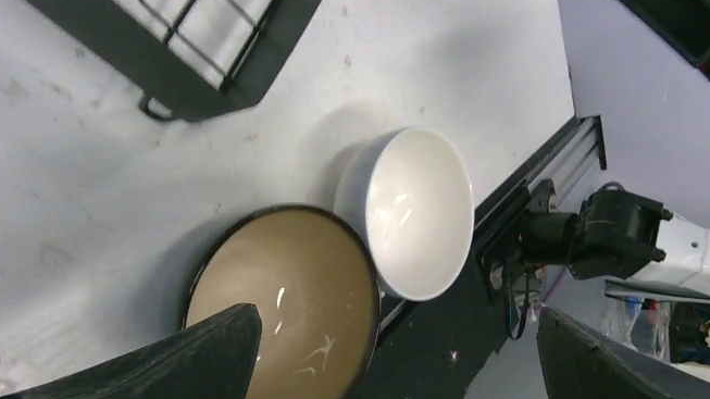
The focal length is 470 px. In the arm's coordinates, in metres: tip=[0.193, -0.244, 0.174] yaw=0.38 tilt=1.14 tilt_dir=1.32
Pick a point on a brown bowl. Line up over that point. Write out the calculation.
Brown bowl: at (289, 264)
Where the gripper would land: (164, 278)
Offset right in the image ≈ 0.062 m
Offset up in the image ≈ 0.005 m
Image right, in the arm's axes = (cos(yaw), sin(yaw)) = (cos(0.38), sin(0.38)) = (0.929, 0.371)
Image up, in the arm's axes = (-sin(yaw), cos(yaw)) = (-0.371, 0.929)
Move = offset right × image right + offset up × image up = 0.062 × (0.929, 0.371) + 0.005 × (-0.371, 0.929) = (0.056, 0.028) m
Target = tip + move = (0.193, -0.244) + (0.056, 0.028) = (0.249, -0.216) m
Distance to move = √(0.056² + 0.028²) = 0.063 m
Lined up before moving (within 0.02 m)? 0.063 ≥ 0.02, so no
